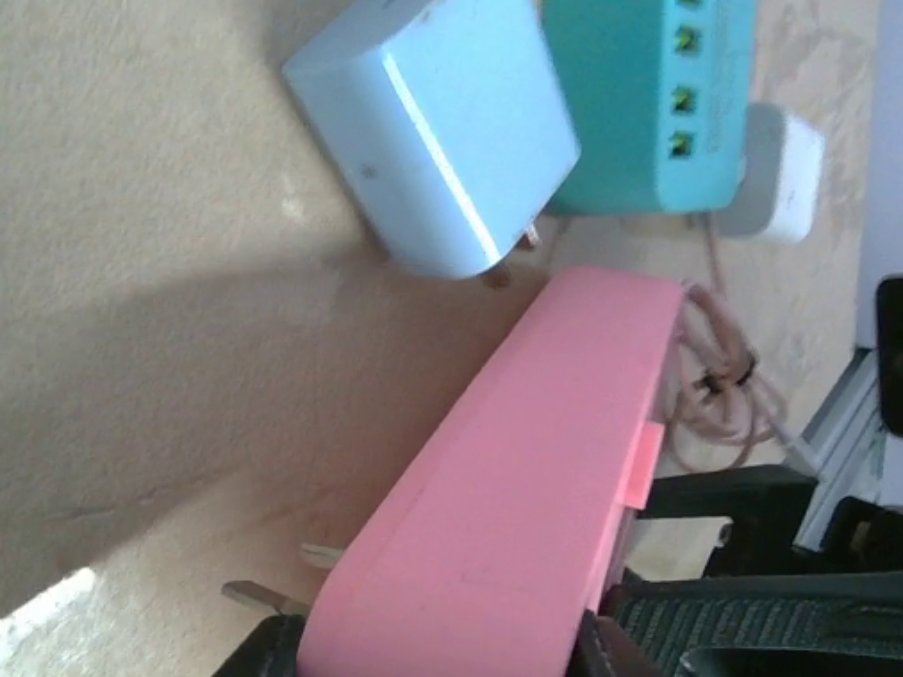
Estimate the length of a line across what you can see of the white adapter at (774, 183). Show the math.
Actual size ~ 4.0 cm
Edges: (758, 237), (795, 114)
Size in pixels = sqrt((795 - 758)**2 + (237 - 114)**2) = 128 px
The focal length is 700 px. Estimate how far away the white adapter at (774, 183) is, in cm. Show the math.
Distance = focal length * actual size / size in pixels = 700 * 4.0 / 128 = 21.9 cm
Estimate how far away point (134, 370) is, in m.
0.106
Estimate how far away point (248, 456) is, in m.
0.124
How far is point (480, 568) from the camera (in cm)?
8.9
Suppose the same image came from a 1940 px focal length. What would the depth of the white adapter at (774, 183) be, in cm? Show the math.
Distance = focal length * actual size / size in pixels = 1940 * 4.0 / 128 = 60.6 cm
